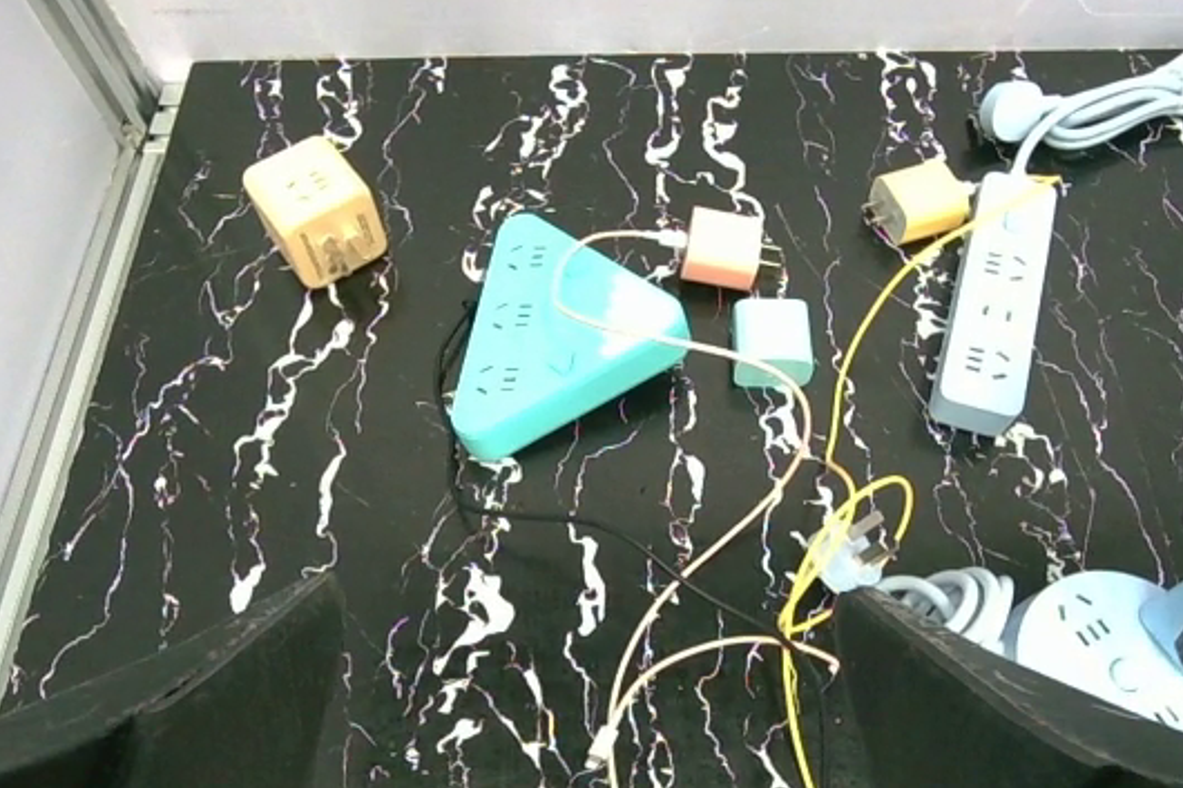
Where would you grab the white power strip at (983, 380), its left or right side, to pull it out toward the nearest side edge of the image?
Right.
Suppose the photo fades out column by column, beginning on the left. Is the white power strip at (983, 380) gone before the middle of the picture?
No.
